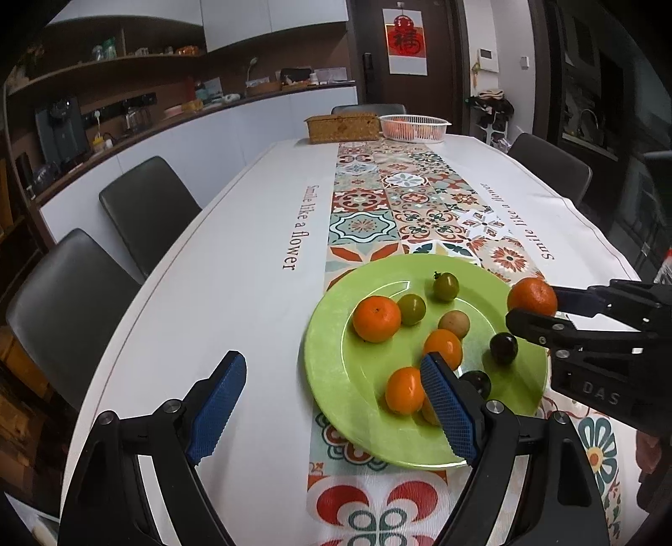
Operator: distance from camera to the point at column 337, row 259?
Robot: About 32.3 centimetres from the camera.
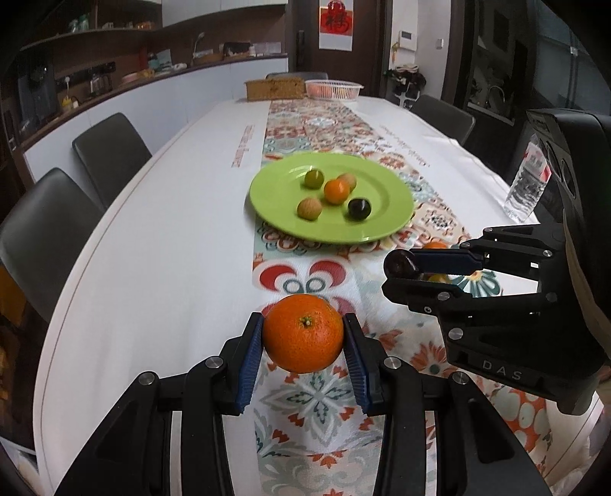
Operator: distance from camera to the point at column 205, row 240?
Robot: About 26.2 centimetres from the camera.
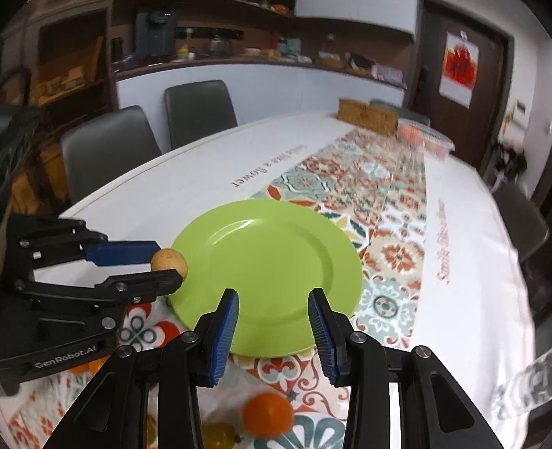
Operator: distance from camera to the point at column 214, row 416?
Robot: About 13.1 centimetres from the camera.
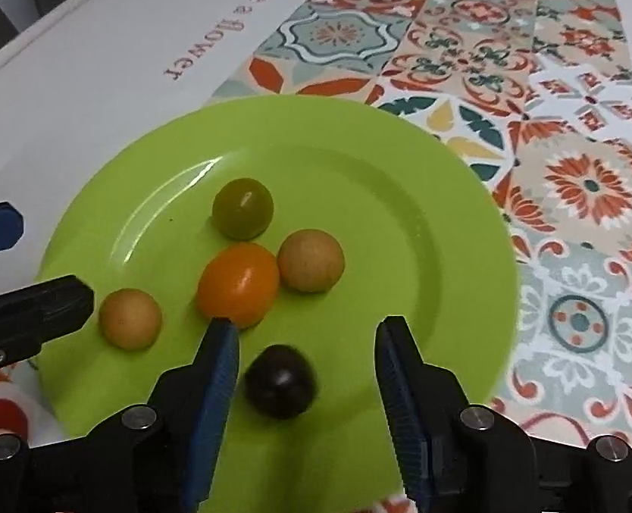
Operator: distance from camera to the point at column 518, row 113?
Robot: About 27.3 centimetres from the camera.
